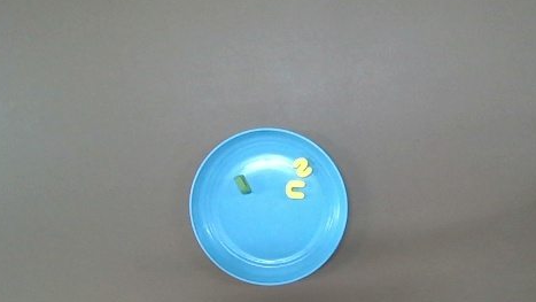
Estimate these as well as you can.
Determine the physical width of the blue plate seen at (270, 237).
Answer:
19.6 cm
